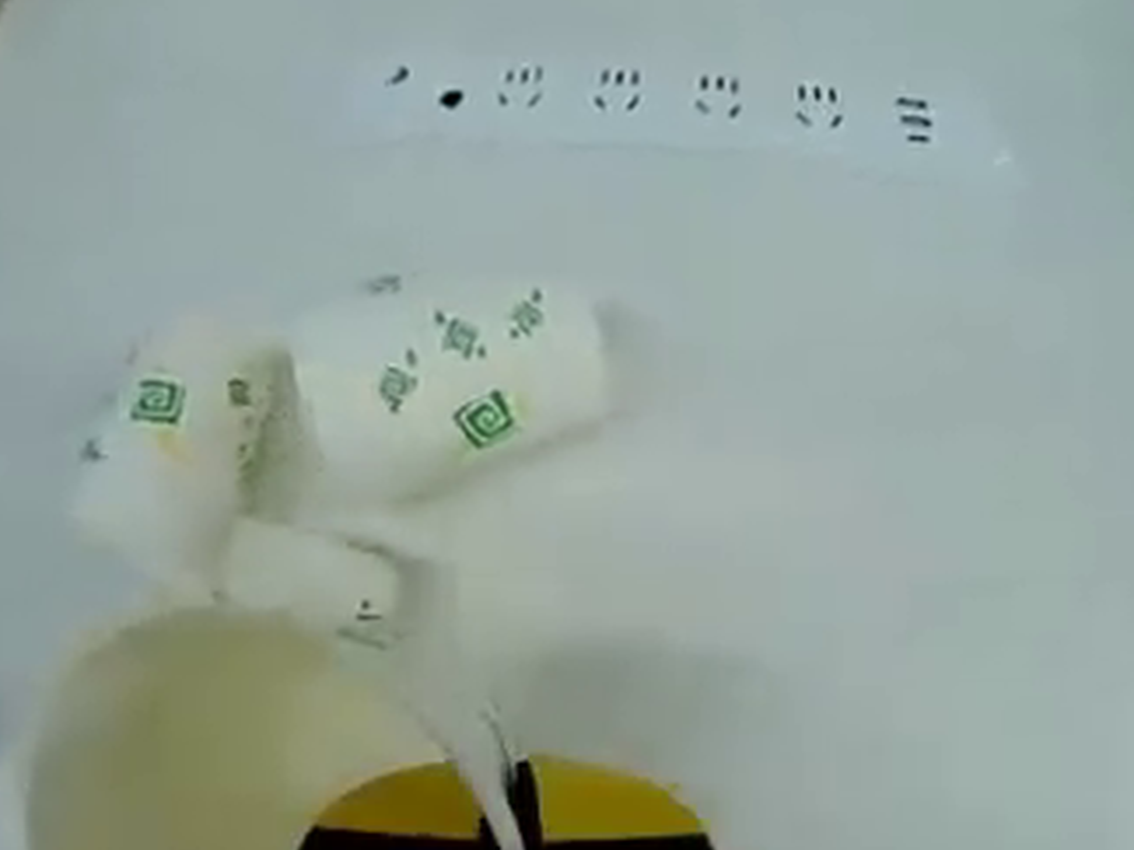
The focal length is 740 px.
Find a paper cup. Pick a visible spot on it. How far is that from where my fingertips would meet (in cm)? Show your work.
Where the fingertips would meet: at (564, 695), depth: about 12.8 cm
Paper cup: at (425, 379), depth: about 19.5 cm
Ahead = object depth - fingertip depth = 19.5 - 12.8 = 6.7 cm
Right of the fingertips: about -3.2 cm
Down from the fingertips: about -6.0 cm
Total distance = sqrt(ahead^2 + right^2 + down^2) = sqrt(6.7^2 + (-3.2)^2 + (-6.0)^2) = 9.5 cm
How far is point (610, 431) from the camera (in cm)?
23.8
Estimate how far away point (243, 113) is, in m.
0.34
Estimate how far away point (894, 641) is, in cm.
19.4
